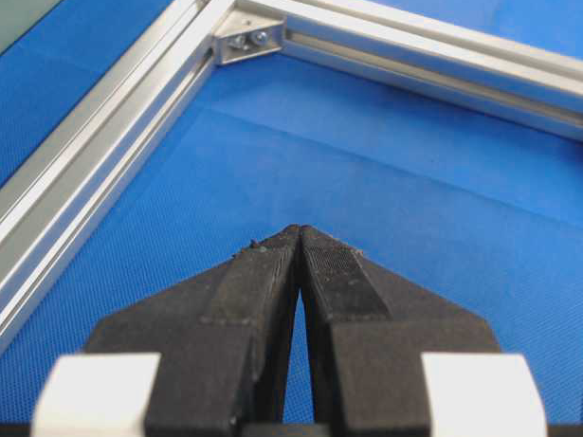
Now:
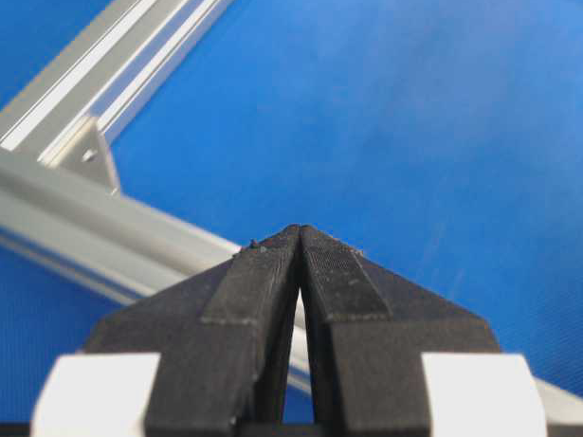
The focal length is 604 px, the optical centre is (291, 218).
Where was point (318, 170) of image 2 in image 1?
out of view
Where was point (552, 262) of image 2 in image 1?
out of view
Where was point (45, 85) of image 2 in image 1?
out of view
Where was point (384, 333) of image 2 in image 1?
on the gripper
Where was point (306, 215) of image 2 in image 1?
out of view
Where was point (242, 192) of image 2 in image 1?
out of view
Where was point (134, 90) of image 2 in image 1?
out of view
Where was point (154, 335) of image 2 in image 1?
on the gripper
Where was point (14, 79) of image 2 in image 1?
out of view
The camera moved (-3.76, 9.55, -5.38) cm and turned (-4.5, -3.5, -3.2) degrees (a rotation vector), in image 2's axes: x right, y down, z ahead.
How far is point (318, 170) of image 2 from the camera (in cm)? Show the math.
Match in image 1: out of view, so can't triangulate
Depth by eye: about 26.2 cm
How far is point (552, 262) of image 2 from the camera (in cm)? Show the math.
Match in image 1: out of view, so can't triangulate
Depth by eye: about 23.8 cm
